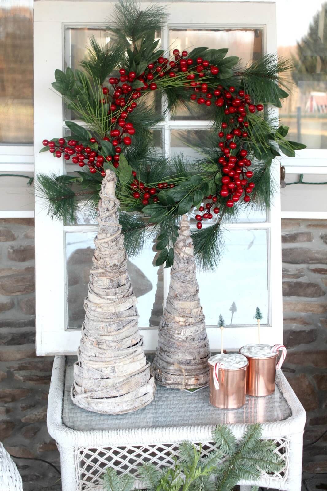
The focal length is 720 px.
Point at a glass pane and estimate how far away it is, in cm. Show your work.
Pixel: (136, 271)
Edge pixels: (67, 265), (163, 297)
Size in pixels = √((163 − 67)² + (297 − 265)²) = 101 px
Actual size ≈ 25.4 cm
Depth = focal length × actual size ÷ size in pixels = 720 × 25.4 ÷ 101 = 181.1 cm
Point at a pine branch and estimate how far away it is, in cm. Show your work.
Pixel: (208, 246)
Edge pixels: (205, 270), (211, 225)
Size in pixels = √((211 − 205)² + (270 − 225)²) = 45 px
Actual size ≈ 11.3 cm
Depth = focal length × actual size ÷ size in pixels = 720 × 11.3 ÷ 45 = 180.8 cm
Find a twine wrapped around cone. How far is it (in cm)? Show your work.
Pixel: (110, 325)
Edge pixels: (108, 170), (114, 414)
Size in pixels = √((114 − 108)² + (414 − 170)²) = 244 px
Actual size ≈ 52.0 cm
Depth = focal length × actual size ÷ size in pixels = 720 × 52.0 ÷ 244 = 153.4 cm
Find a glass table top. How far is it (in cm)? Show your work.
Pixel: (174, 410)
Edge pixels: (64, 410), (290, 410)
Size in pixels = 290 − 64 = 226 px
Actual size ≈ 48.8 cm
Depth = focal length × actual size ÷ size in pixels = 720 × 48.8 ÷ 226 = 155.5 cm
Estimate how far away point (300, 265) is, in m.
2.086
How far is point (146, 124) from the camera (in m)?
1.718
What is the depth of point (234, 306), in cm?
182.8
